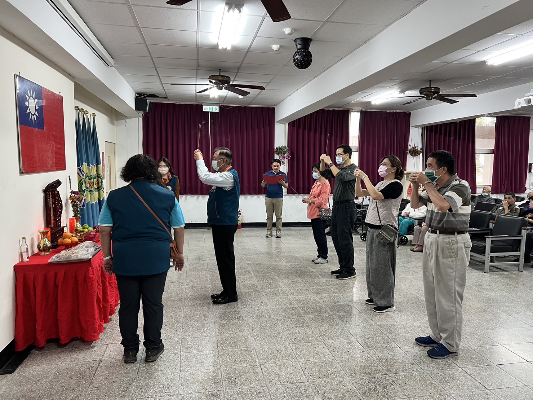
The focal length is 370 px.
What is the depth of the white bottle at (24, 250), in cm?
287.3
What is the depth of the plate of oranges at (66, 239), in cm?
323.6
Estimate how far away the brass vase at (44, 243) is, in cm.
303.9
